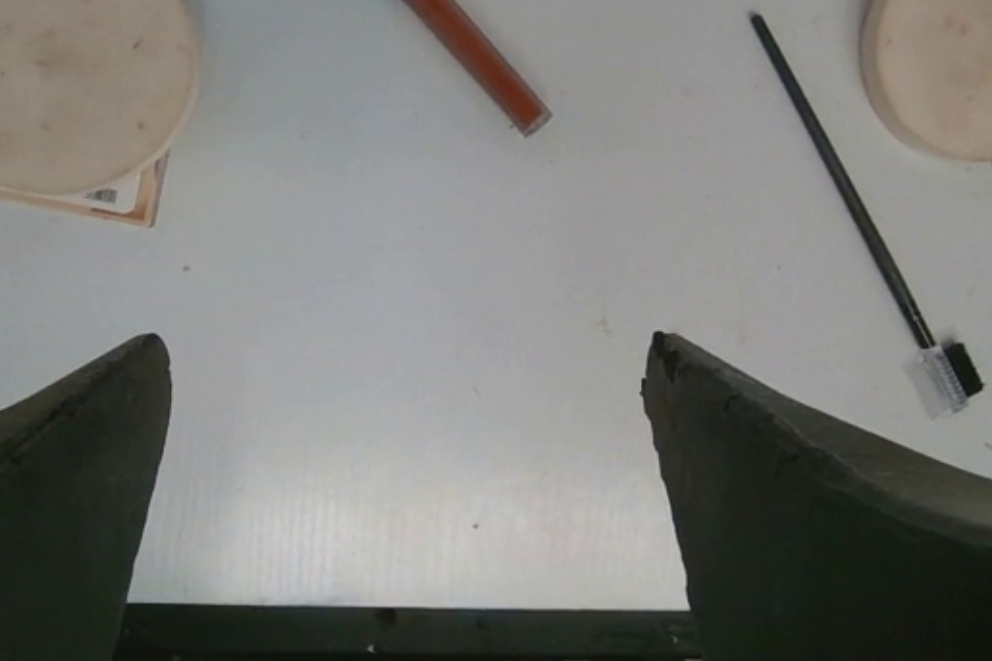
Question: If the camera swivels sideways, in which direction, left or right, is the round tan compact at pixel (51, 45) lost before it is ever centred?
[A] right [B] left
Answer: A

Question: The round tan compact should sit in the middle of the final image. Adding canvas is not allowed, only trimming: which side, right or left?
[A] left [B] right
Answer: B

